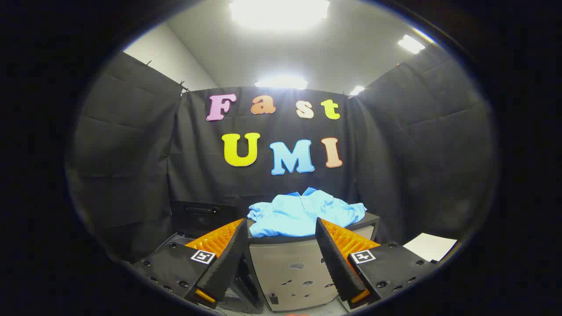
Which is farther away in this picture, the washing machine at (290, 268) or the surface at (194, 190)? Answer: The surface at (194, 190), I'd say.
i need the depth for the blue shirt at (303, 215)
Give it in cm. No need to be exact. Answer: Close to 37 centimeters.
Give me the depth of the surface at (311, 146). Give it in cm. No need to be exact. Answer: 120 centimeters from the camera.
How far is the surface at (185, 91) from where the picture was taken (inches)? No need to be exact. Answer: About 47 inches from the camera.
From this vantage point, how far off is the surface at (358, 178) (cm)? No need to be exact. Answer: 110 centimeters.
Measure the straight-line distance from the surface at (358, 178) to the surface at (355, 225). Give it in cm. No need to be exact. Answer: Approximately 93 centimeters.
